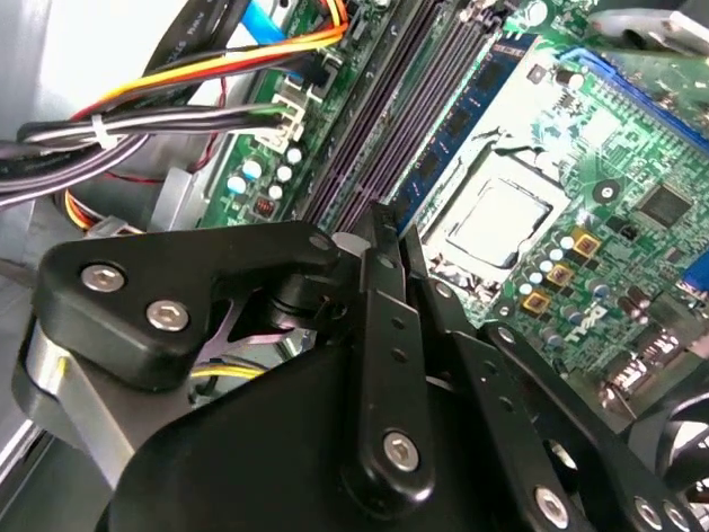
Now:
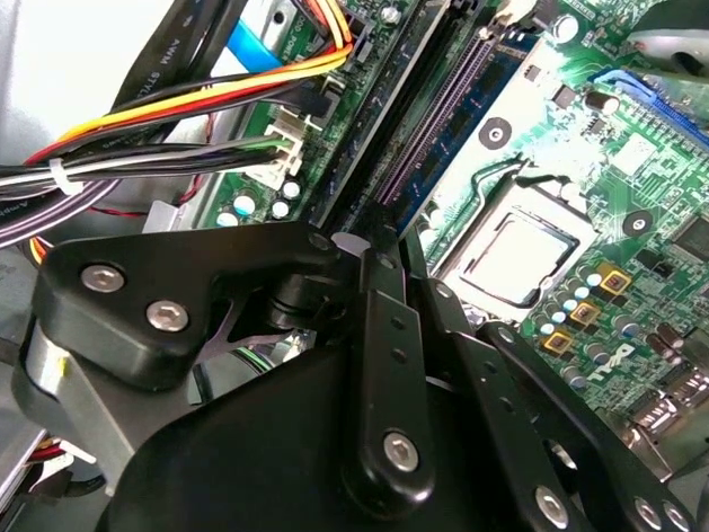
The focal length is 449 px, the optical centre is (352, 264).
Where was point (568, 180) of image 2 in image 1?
[542, 150]
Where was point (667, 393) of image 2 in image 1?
[638, 354]
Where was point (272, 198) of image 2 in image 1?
[277, 165]
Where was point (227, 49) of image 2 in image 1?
[241, 24]
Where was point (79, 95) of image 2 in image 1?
[104, 71]
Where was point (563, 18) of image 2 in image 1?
[533, 3]
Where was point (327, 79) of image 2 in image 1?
[326, 56]
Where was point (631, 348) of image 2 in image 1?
[604, 311]
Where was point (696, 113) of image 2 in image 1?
[648, 86]
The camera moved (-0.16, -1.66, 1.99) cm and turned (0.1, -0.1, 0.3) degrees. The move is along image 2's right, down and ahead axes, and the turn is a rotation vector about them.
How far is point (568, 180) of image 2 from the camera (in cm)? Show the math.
Same point in image 1: (542, 150)
Lens distortion: small
With the camera's turn undone = (542, 150) rotated by (-0.1, 0.1, -0.3) degrees = (542, 150)
Disparity in y = 150 - 180 = -30 px
Pixels from centre = 150 - 264 = -114 px
Depth = (focal length * move down - pixels from centre * move ahead) / disparity = (449 * (-1.66) - (-114) * 1.99) / (-30) = (-745.34 - (-226.86)) / (-30) = -518.48 / (-30) = 17.3 cm
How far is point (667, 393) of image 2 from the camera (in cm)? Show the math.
Same point in image 1: (638, 354)
Lens distortion: small
With the camera's turn undone = (638, 354) rotated by (-0.1, 0.1, -0.3) degrees = (640, 353)
Disparity in y = 353 - 393 = -40 px
Pixels from centre = 353 - 264 = 89 px
Depth = (focal length * move down - pixels from centre * move ahead) / disparity = (449 * (-1.66) - 89 * 1.99) / (-40) = (-745.34 - 177.11) / (-40) = -922.45 / (-40) = 23.1 cm
